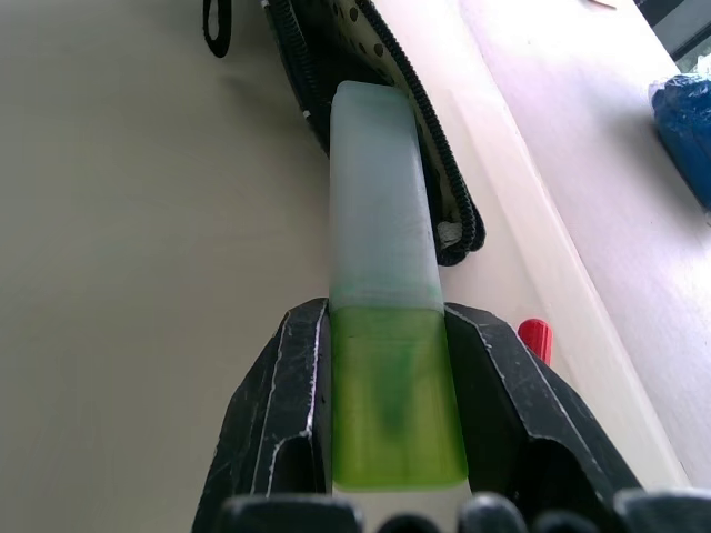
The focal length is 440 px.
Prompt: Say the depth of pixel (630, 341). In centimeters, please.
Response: 25.5 centimeters.

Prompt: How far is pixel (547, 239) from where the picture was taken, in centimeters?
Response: I'd say 26.2 centimeters.

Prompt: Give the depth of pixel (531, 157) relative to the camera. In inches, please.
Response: About 11.6 inches.

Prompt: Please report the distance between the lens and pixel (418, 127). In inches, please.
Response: Close to 5.4 inches.

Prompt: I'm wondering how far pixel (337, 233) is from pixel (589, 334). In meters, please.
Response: Looks like 0.198 meters.

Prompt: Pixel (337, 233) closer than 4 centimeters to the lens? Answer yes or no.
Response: no

